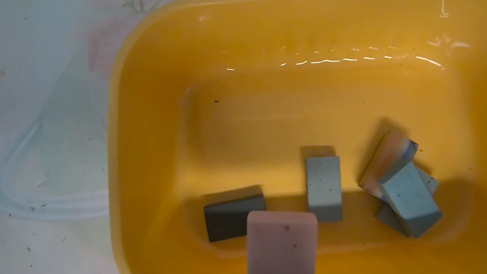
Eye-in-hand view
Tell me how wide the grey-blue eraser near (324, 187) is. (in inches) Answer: 1 in or so.
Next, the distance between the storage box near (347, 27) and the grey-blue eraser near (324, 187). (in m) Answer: 0.10 m
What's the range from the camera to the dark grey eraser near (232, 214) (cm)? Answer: Close to 17 cm.
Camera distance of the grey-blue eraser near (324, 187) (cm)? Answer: The depth is 17 cm.
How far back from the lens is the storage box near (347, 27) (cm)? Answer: Somewhere near 15 cm.
